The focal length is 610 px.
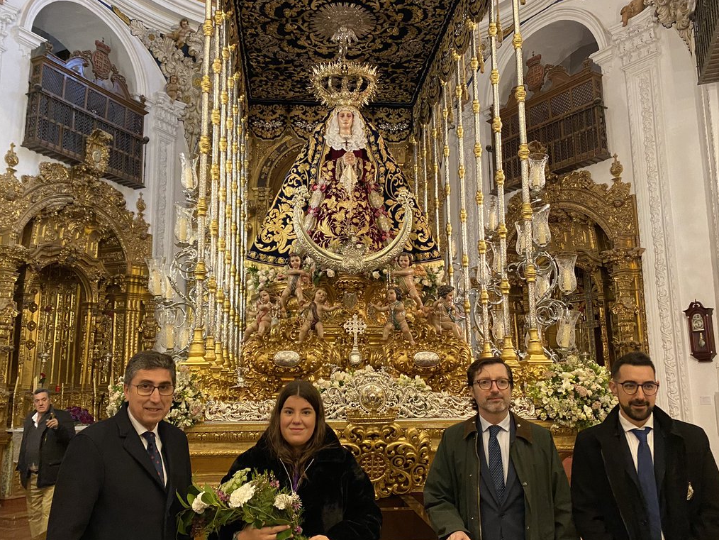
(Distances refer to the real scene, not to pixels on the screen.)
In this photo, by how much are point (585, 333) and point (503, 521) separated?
31.7 feet

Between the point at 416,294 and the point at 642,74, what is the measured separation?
6.26m

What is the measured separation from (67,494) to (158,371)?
0.53 meters

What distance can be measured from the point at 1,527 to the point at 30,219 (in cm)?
497

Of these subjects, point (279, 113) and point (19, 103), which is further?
point (279, 113)

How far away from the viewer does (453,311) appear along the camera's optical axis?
806 centimetres

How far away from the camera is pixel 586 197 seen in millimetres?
11095

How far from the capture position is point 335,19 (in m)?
9.16

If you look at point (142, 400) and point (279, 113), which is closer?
point (142, 400)

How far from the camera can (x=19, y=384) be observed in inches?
405

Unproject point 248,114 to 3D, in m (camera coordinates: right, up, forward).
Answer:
(-2.25, 3.14, 12.35)

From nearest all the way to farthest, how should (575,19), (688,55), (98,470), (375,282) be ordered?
(98,470) → (375,282) → (688,55) → (575,19)

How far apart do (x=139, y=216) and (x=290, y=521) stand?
1105 centimetres

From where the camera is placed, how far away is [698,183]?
969 centimetres

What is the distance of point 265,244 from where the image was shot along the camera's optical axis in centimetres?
836

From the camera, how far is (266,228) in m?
8.44

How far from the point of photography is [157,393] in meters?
2.34

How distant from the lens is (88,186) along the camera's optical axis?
36.9ft

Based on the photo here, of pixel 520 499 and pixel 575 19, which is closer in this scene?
pixel 520 499

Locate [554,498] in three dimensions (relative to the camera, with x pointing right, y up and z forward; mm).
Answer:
(850, -998, 2670)

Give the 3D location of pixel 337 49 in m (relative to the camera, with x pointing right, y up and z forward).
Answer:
(-0.37, 3.60, 10.04)

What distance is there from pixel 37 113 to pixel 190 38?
4457 mm

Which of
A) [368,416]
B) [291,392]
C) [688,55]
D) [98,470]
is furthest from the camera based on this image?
[688,55]
